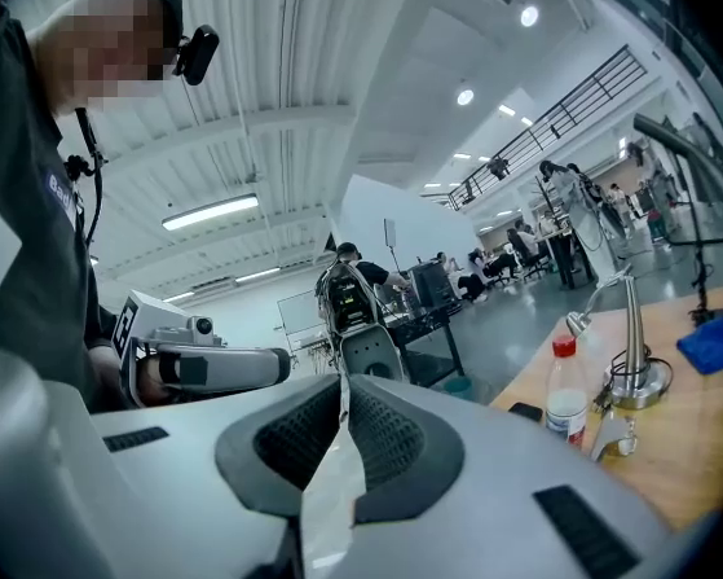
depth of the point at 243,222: 2.9m
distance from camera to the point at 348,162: 2.1m
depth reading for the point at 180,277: 3.6m
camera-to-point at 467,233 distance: 4.4m
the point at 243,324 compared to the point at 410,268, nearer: the point at 410,268
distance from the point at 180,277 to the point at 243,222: 2.6m
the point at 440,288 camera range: 3.4m
